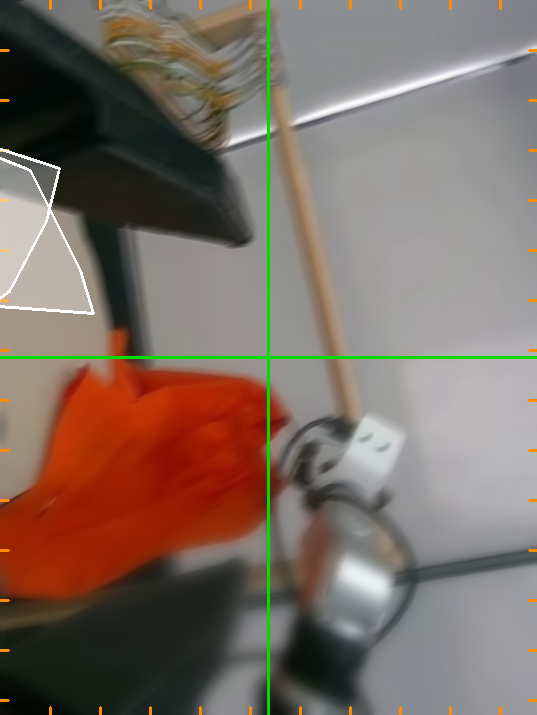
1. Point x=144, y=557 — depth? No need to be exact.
Approximately 50 cm
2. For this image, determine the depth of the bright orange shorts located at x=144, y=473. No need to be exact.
Approximately 60 cm
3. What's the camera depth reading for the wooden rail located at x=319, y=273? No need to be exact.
Approximately 65 cm
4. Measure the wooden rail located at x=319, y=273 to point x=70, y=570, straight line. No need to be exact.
Approximately 46 cm
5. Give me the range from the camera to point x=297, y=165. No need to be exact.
Approximately 65 cm
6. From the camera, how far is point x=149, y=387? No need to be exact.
Approximately 70 cm
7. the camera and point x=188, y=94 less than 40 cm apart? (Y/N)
N
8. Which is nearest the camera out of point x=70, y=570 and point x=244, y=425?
Point x=70, y=570
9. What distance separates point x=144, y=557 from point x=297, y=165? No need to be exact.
Approximately 53 cm
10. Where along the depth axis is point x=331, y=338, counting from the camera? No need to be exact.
Approximately 64 cm
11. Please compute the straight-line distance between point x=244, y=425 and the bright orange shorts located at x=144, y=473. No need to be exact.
Approximately 14 cm
